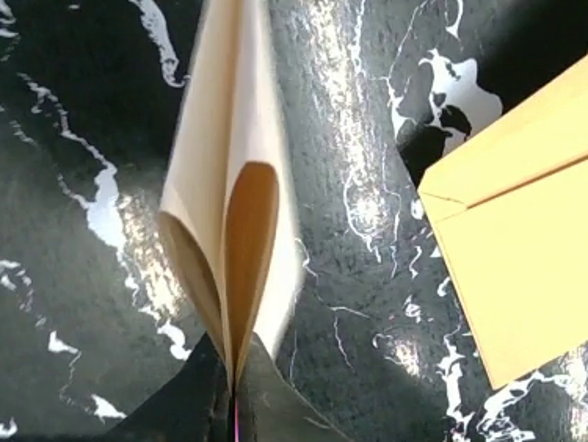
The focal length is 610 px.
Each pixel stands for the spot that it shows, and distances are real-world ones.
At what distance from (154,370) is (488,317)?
0.14 metres

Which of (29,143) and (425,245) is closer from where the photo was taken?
(29,143)

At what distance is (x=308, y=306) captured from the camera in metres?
0.23

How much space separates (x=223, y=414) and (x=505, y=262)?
18.3cm

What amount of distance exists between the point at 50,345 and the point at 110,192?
0.203 feet

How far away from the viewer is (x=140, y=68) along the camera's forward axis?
0.594 ft

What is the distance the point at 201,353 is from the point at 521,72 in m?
0.15

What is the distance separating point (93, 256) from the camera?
200mm

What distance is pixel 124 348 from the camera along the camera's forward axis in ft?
0.71

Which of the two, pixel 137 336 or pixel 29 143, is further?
pixel 137 336

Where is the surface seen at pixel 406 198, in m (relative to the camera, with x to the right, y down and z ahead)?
(0.040, -0.008, 0.223)

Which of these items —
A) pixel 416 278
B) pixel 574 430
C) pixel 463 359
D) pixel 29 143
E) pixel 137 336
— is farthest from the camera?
pixel 574 430

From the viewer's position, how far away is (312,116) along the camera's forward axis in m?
0.20

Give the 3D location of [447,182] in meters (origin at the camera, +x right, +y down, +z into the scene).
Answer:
(0.054, -0.013, 0.223)

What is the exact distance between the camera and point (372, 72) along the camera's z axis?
20.2cm

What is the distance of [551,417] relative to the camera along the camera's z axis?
29.3cm

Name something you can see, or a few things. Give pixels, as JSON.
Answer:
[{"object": "letter", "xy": [237, 181]}]

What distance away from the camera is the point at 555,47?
0.709 ft
